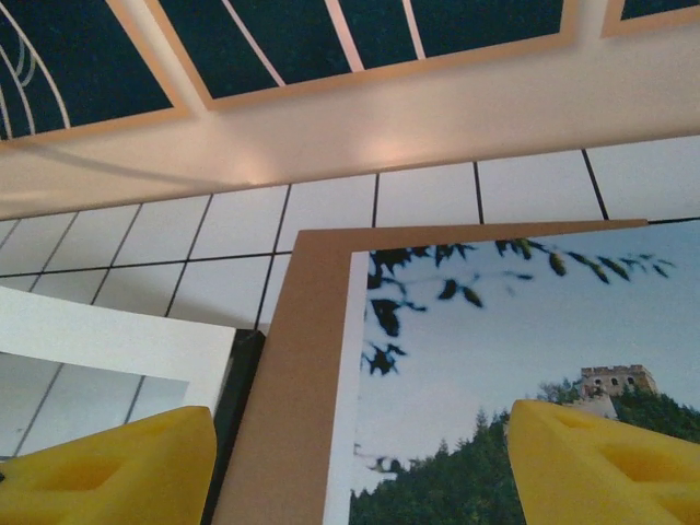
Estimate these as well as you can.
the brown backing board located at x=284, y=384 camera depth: 34.1 cm
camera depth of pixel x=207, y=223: 48.1 cm
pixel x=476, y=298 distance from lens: 34.3 cm
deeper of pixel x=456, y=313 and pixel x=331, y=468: pixel x=456, y=313
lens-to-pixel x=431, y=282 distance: 36.2 cm
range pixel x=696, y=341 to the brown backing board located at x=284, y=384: 29.0 cm
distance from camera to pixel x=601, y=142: 40.8 cm
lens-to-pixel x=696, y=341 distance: 28.4 cm
